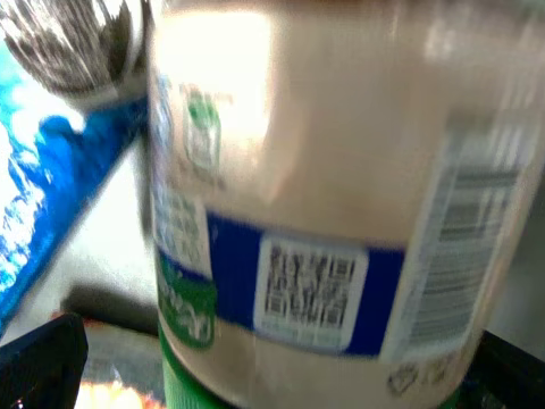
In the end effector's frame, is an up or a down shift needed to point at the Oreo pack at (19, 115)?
Go up.
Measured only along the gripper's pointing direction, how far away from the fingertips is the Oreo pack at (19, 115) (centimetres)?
The Oreo pack at (19, 115): 1.2 cm.
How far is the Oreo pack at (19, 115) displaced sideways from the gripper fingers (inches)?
That's 2.1 in left.
